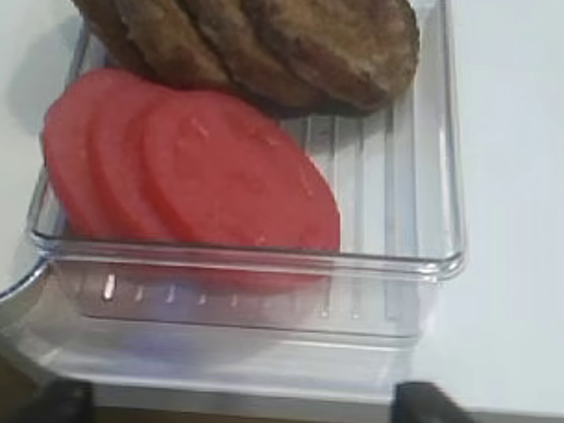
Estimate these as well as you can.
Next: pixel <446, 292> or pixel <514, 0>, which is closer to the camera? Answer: Pixel <446, 292>.
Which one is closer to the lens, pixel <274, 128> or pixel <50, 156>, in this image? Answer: Pixel <50, 156>.
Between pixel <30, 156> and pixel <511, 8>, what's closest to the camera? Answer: Pixel <30, 156>.
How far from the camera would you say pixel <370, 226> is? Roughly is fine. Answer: Approx. 13 in.
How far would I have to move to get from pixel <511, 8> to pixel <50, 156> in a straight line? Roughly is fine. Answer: Approx. 9 in.
